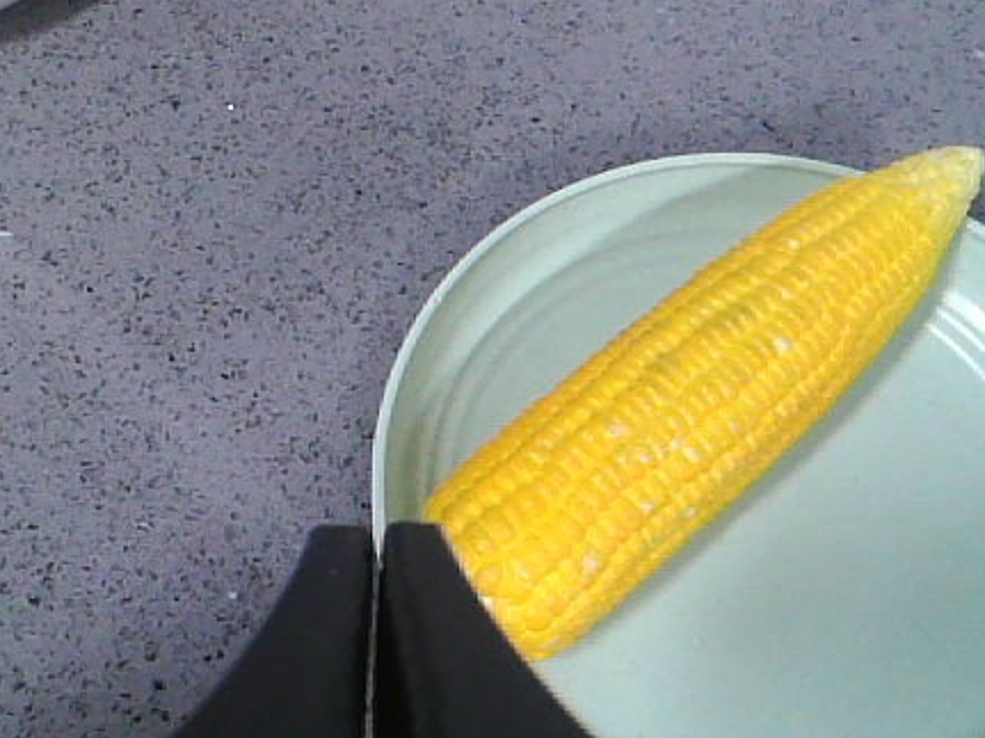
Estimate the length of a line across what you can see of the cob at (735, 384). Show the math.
Real span: about 4.5 cm
Opposite edges: (665, 301), (787, 446)
Span in the image = sqrt((787 - 665)^2 + (446 - 301)^2) = 189 px
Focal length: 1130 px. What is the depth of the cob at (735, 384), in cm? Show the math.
Depth = focal length * real span / span in the image = 1130 * 4.5 / 189 = 26.9 cm
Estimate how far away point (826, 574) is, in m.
0.286
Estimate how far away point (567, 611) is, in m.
0.246
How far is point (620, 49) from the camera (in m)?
0.371
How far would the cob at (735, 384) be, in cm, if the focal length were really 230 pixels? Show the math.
Depth = focal length * real span / span in the image = 230 * 4.5 / 189 = 5.5 cm
